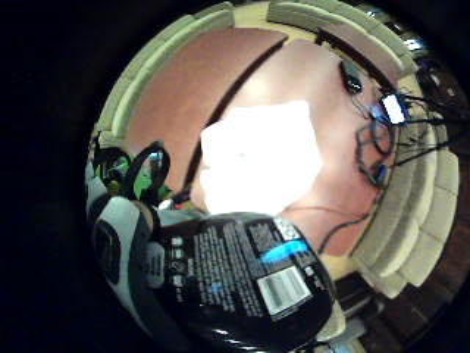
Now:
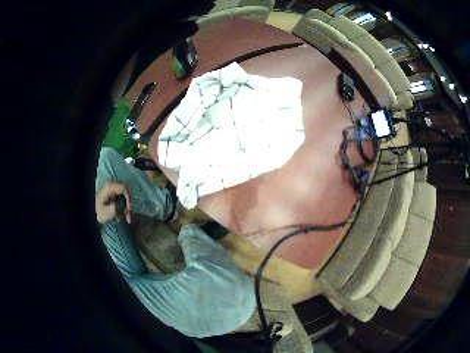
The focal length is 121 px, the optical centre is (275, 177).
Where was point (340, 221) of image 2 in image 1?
[363, 214]
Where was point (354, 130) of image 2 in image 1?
[367, 127]
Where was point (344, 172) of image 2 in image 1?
[361, 177]
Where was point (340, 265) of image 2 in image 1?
[370, 244]
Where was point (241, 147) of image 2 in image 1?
[271, 183]
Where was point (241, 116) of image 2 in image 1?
[262, 155]
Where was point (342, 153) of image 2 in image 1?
[358, 160]
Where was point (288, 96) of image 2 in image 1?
[298, 119]
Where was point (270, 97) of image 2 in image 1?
[283, 127]
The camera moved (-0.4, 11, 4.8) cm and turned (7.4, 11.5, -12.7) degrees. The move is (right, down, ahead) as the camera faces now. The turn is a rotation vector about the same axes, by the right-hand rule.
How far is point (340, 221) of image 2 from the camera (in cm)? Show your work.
Match in image 1: (363, 214)
Lens distortion: too large to triangulate
Depth by eye ≈ 32.8 cm
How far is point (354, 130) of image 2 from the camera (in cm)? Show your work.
Match in image 1: (367, 127)
Lens distortion: too large to triangulate
Depth by eye ≈ 35.6 cm
